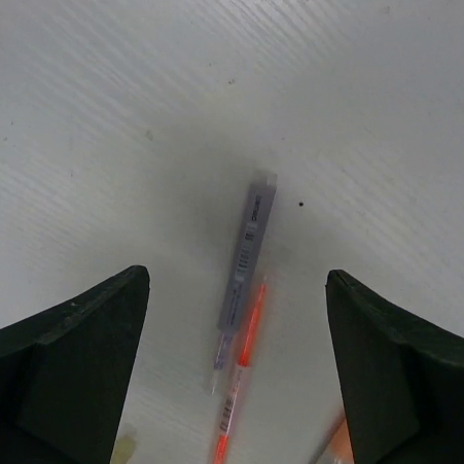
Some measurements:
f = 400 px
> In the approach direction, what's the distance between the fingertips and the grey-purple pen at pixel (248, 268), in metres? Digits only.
0.027
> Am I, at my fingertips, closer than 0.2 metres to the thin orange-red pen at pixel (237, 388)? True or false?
true
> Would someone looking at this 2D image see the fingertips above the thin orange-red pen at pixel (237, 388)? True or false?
true
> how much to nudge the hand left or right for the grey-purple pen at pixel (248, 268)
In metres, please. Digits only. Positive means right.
+0.005
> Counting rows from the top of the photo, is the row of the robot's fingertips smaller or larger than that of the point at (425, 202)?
larger
